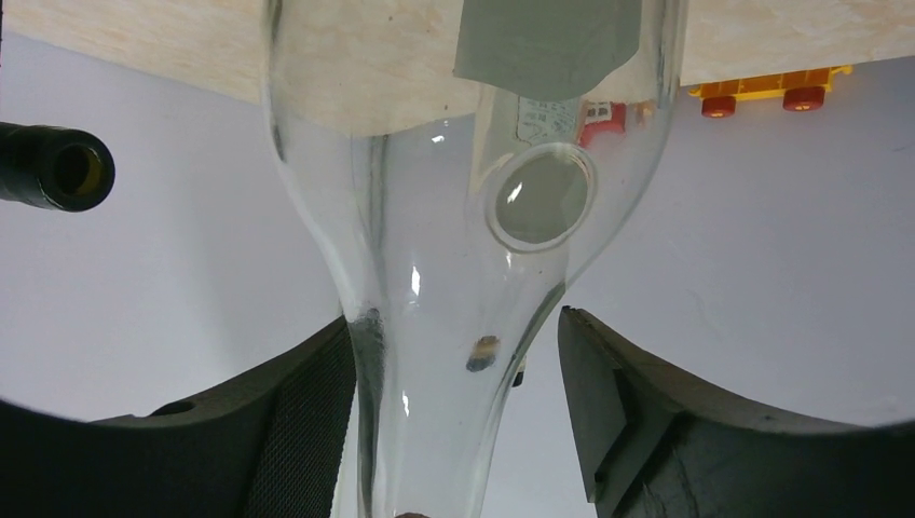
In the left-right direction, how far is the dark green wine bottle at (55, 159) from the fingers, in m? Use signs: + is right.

-0.140

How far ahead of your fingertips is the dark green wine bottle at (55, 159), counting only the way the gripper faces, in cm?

4.6

